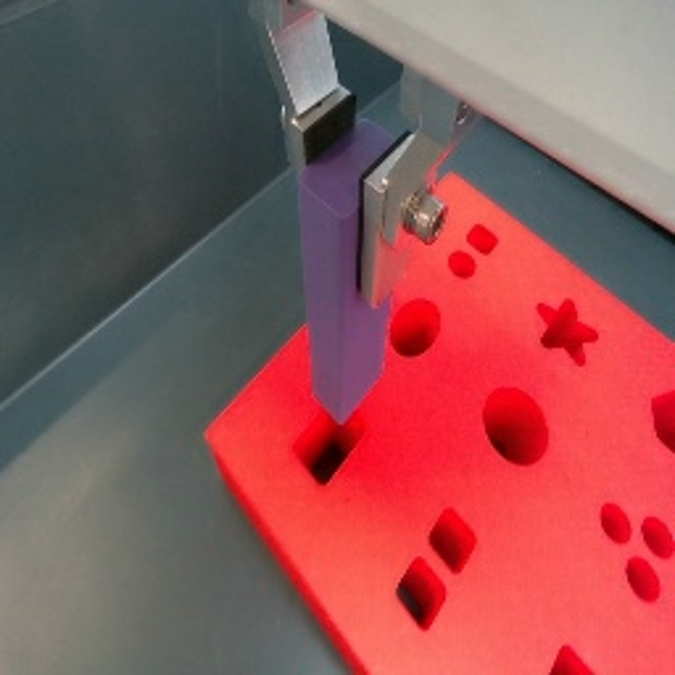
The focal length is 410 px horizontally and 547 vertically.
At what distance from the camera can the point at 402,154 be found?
0.109 meters

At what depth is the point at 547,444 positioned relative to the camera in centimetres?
21.9

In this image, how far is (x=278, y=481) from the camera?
0.205 m

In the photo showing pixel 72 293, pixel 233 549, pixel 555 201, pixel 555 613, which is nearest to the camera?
pixel 555 613

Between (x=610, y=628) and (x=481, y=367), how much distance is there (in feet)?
0.354

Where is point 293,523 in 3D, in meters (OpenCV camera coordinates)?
(-0.017, 0.067, 0.197)

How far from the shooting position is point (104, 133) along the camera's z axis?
263 mm

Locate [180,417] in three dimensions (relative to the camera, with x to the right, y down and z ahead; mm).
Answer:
(-99, 40, 272)

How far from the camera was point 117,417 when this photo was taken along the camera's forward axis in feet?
0.884

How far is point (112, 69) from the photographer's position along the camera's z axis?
0.255 meters

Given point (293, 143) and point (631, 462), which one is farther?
point (631, 462)

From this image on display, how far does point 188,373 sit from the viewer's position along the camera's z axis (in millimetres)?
286

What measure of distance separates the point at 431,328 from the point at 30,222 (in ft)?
0.833

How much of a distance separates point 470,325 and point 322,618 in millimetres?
149

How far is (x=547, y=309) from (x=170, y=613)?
0.261 meters

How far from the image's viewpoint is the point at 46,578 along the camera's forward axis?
0.227m

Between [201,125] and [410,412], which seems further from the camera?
[201,125]

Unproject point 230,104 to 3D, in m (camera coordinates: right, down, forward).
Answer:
(-0.077, -0.136, 0.319)

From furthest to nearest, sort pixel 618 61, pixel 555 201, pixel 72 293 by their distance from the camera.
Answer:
pixel 555 201 > pixel 72 293 > pixel 618 61

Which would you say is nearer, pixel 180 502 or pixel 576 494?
pixel 576 494

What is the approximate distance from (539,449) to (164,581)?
21.5 cm

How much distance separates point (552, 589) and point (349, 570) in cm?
9.4

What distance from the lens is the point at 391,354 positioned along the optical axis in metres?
0.239
